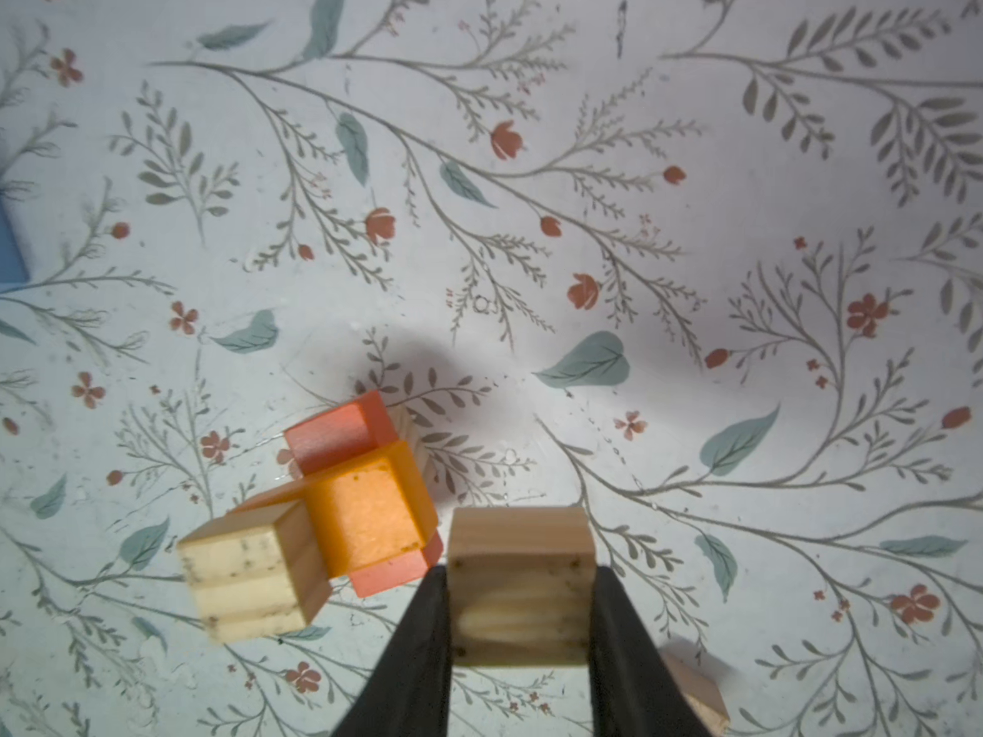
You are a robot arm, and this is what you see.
<question>Along the camera's axes, how far is it from the orange block @ (335,436) to the plain tan block @ (698,688) in each of left/right, up/down and forward/back? (in cm) Count right and down and forward as positive. Format: JSON</question>
<answer>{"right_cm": 12.8, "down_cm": 9.7, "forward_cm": 2.7}</answer>
<question>To drag the plain tan block @ (698,688) across to the tan cube @ (523,553), does it go up or down in the image? Format: JSON</question>
<answer>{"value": "up"}</answer>
<question>Which is it in the photo: is the plain tan block @ (698,688) to the left or to the right of the tan cube @ (523,553)? Format: JSON</question>
<answer>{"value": "right"}</answer>
<question>Is the tan cube @ (523,553) closer to the camera than the orange block @ (335,436)? Answer closer if so, farther if not. Format: JSON</question>
<answer>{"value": "closer"}</answer>
<question>Is the tan cube @ (523,553) too wide for the fingers, given they open to 6 cm? Format: JSON</question>
<answer>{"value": false}</answer>
